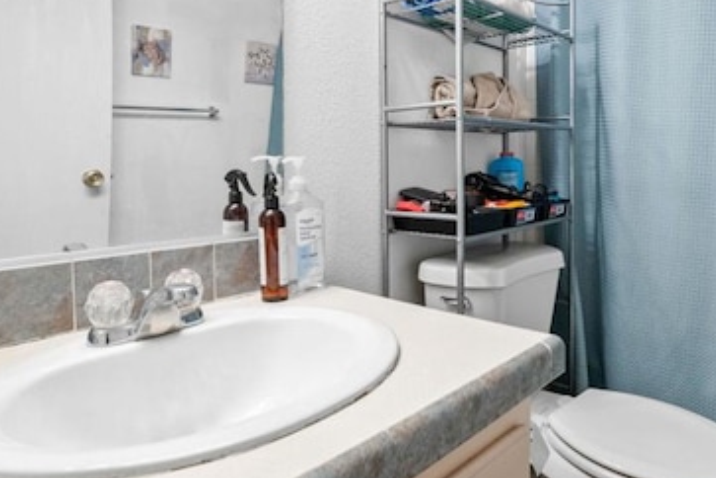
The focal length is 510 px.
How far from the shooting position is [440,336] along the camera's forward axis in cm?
66

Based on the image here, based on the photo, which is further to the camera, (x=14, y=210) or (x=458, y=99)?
(x=458, y=99)

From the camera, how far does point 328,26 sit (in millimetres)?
957

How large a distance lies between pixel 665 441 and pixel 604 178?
707 mm

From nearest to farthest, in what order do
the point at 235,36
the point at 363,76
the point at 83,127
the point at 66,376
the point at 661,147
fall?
the point at 66,376
the point at 83,127
the point at 235,36
the point at 363,76
the point at 661,147

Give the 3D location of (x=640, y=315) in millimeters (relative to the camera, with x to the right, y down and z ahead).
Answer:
(781, 206, 1342)

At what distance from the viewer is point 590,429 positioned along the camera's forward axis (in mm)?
1012

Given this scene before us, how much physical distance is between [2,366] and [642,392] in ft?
4.61

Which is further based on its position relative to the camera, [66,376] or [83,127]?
[83,127]

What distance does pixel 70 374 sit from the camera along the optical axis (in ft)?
2.00

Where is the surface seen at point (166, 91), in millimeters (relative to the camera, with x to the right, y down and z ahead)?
(-274, -221, 780)

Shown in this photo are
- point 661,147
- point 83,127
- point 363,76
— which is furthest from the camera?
point 661,147

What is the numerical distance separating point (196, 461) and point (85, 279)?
422 mm

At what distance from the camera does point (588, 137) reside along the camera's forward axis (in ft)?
4.57

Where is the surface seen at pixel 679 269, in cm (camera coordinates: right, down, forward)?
(85, 8, 126)

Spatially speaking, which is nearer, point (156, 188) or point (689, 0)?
point (156, 188)

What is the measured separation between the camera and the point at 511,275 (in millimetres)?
1115

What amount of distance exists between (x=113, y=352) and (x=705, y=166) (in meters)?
1.33

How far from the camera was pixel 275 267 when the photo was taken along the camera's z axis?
2.70 feet

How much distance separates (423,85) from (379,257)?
41cm

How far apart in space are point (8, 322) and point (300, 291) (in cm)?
38

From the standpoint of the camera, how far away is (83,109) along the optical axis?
28.1 inches

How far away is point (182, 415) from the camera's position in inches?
26.5
